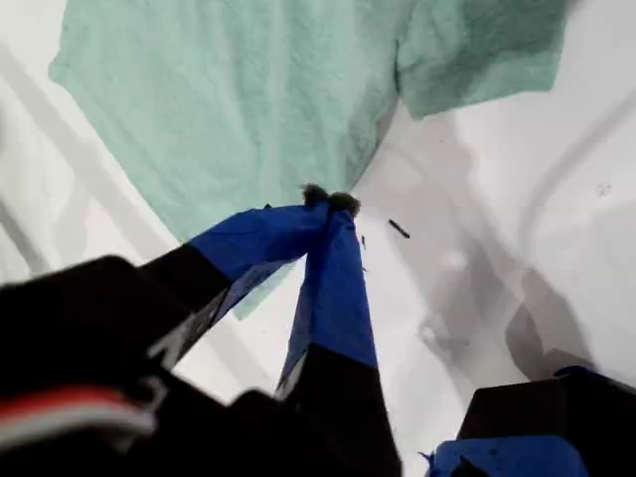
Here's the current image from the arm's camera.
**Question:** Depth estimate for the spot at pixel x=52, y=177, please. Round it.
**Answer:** 0.45 m

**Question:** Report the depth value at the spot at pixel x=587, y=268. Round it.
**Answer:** 0.22 m

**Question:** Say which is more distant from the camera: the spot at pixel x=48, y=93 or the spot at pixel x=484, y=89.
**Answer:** the spot at pixel x=48, y=93

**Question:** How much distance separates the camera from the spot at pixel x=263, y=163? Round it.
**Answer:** 0.32 m

